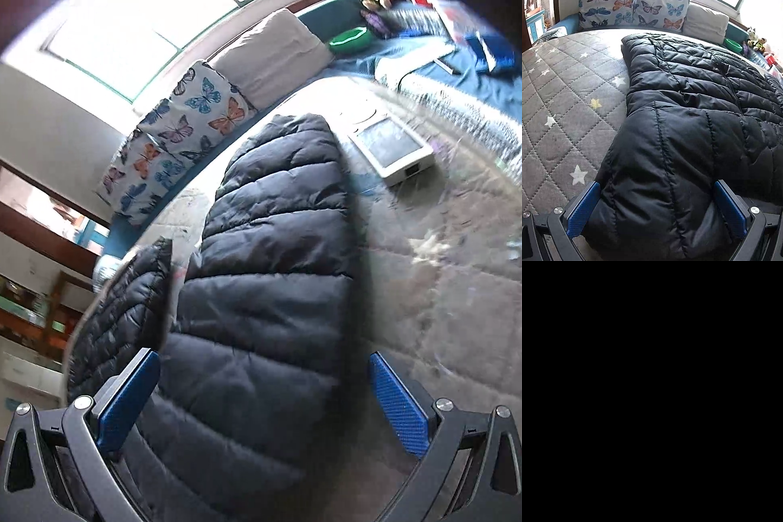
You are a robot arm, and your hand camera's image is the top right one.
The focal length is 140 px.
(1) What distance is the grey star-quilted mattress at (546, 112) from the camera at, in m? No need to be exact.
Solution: Approximately 0.18 m
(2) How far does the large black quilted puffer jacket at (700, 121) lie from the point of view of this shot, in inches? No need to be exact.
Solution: Approximately 5 in
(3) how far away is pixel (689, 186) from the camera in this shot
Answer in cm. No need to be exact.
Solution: Approximately 10 cm
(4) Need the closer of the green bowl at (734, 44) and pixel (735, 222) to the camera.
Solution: Pixel (735, 222)
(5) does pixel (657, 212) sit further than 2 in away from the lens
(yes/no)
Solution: Yes
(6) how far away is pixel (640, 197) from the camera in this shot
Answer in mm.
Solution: Approximately 93 mm
